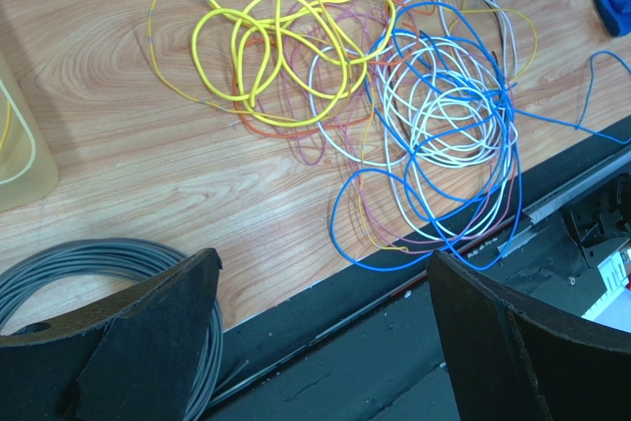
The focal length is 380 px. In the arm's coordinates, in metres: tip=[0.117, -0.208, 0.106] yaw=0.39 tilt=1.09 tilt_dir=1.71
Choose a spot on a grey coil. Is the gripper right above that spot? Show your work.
Grey coil: at (131, 259)
Going straight down, the gripper lands at: (254, 265)
Gap right in the image ≈ -0.070 m
Gap up in the image ≈ 0.002 m
Image right, in the arm's axes = (cos(yaw), sin(yaw)) = (cos(0.39), sin(0.39)) = (0.925, 0.380)
Image up, in the arm's axes = (-sin(yaw), cos(yaw)) = (-0.380, 0.925)
Move = gap right * image right + gap up * image up = -0.070 * (0.925, 0.380) + 0.002 * (-0.380, 0.925) = (-0.066, -0.025) m
New position = tip + move = (0.117, -0.208) + (-0.066, -0.025) = (0.051, -0.233) m
Distance to move = sqrt((-0.066)^2 + (-0.025)^2) = 0.071 m
Lined up (within 0.02 m)? 0.071 >= 0.02, so no
